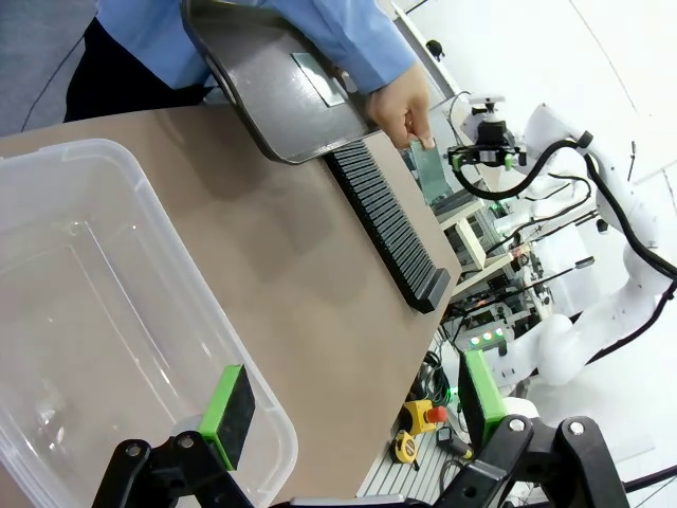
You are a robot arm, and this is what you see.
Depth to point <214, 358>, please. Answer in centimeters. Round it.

33 cm.

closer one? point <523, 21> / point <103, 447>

Point <103, 447>.

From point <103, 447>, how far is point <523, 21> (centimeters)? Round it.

439 cm.

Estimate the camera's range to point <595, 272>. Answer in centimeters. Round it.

211 cm.

